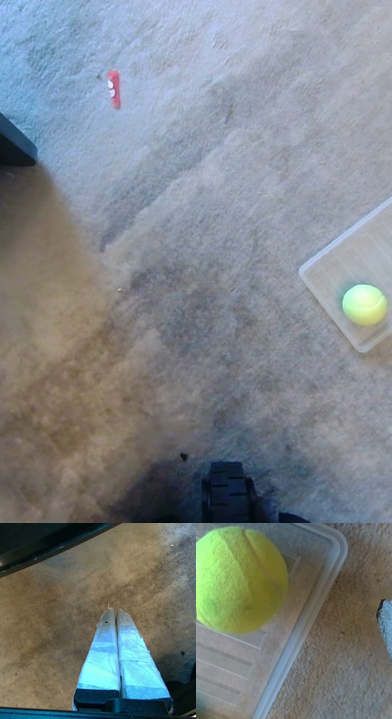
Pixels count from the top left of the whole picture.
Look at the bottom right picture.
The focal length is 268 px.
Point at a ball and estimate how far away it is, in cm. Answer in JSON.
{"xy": [234, 579], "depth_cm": 14.3}
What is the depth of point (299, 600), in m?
0.206
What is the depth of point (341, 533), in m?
0.185
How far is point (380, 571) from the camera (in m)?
0.192
